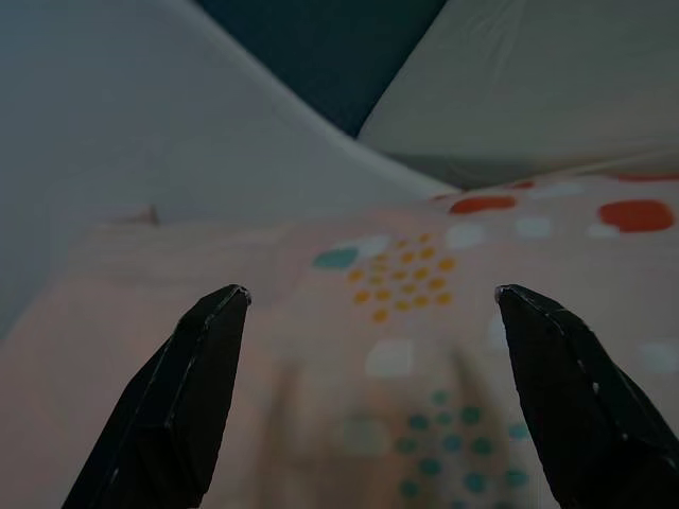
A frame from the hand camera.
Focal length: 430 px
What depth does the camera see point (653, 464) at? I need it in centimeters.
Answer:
6.2 centimeters.
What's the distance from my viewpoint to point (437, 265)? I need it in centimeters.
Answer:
It's 22.8 centimeters away.
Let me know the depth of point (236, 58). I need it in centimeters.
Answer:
Roughly 38.7 centimeters.
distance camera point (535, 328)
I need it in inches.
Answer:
3.6 inches, roughly.
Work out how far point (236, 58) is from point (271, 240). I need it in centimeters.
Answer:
My estimate is 19.0 centimeters.
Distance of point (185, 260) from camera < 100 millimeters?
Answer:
nope
